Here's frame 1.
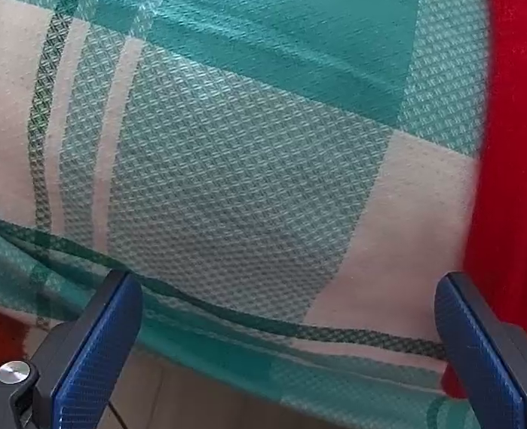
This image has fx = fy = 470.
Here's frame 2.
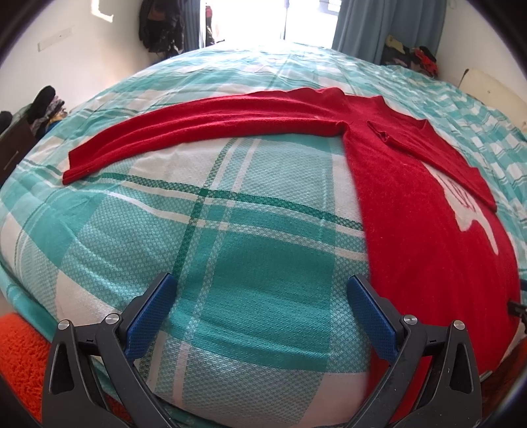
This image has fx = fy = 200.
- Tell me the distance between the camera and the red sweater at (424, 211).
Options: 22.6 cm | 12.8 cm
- 12.8 cm
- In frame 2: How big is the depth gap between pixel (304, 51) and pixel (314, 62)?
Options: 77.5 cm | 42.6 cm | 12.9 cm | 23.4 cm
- 23.4 cm
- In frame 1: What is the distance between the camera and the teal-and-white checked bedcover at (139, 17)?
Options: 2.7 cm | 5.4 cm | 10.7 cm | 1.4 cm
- 10.7 cm
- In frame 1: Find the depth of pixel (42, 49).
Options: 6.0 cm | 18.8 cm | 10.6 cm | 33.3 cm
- 10.6 cm
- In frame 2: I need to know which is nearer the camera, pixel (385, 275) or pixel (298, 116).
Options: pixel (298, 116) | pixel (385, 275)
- pixel (385, 275)
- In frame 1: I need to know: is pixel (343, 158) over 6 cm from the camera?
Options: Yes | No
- Yes
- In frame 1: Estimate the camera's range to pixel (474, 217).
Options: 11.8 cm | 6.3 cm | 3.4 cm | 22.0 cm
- 11.8 cm
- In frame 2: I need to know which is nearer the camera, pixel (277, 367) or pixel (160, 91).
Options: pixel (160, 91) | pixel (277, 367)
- pixel (277, 367)
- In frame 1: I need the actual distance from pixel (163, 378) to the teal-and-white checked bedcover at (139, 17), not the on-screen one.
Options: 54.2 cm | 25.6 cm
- 54.2 cm
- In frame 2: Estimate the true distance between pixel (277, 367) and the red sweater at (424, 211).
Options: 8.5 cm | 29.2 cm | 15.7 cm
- 15.7 cm
